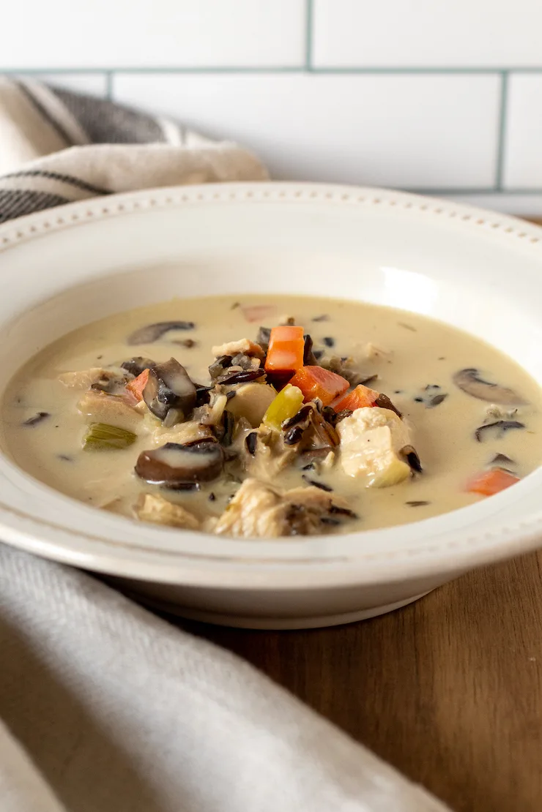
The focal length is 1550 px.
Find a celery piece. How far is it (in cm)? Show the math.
Location: (108, 437)
Endpoints: (83, 438), (136, 437)
Size in pixels = √((136 − 83)² + (438 − 437)²) = 53 px
Real size ≈ 2.0 cm
Distance = focal length × real size ÷ size in pixels = 1550 × 2.0 ÷ 53 = 58.5 cm
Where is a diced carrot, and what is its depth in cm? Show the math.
Location: (319, 383)
Endpoints: (291, 377), (346, 389)
Size in pixels = √((346 − 291)² + (389 − 377)²) = 56 px
Real size ≈ 2.2 cm
Distance = focal length × real size ÷ size in pixels = 1550 × 2.2 ÷ 56 = 60.9 cm
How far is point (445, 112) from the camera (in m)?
0.863
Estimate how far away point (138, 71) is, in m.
0.853
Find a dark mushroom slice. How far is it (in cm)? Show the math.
Location: (180, 464)
Endpoints: (135, 469), (223, 459)
Size in pixels = √((223 − 135)² + (469 − 459)²) = 89 px
Real size ≈ 3.2 cm
Distance = focal length × real size ÷ size in pixels = 1550 × 3.2 ÷ 89 = 55.7 cm
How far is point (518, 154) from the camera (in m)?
0.875
